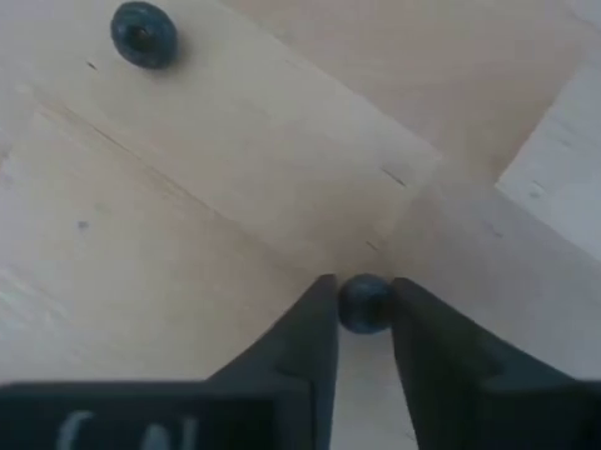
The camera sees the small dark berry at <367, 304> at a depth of 10.1 cm.
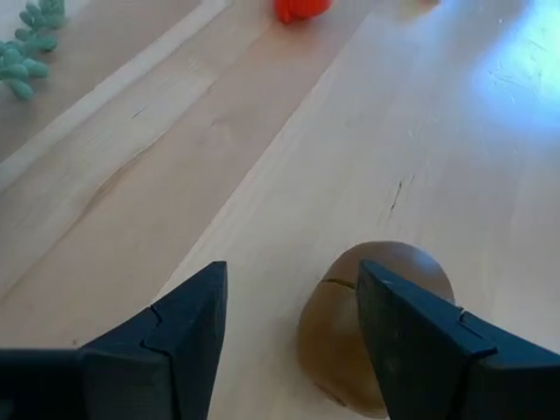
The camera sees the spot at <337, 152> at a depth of 21.7 cm.
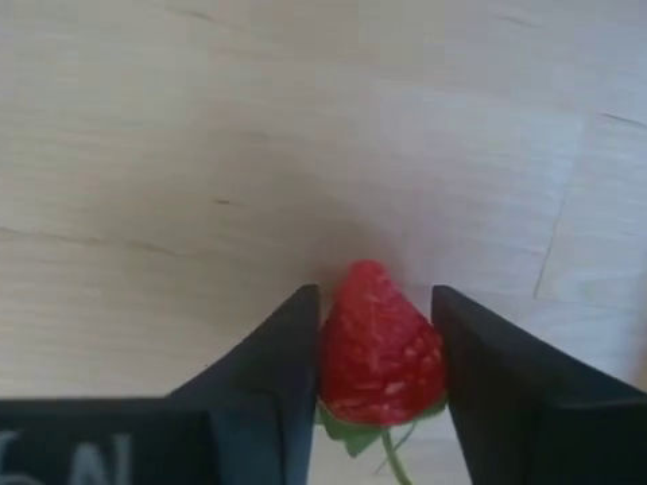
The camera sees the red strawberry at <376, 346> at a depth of 8.8 cm.
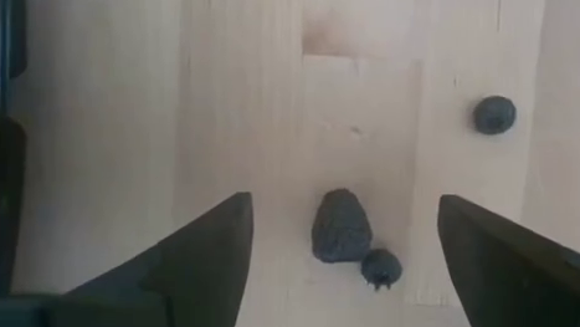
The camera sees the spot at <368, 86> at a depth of 15.4 cm.
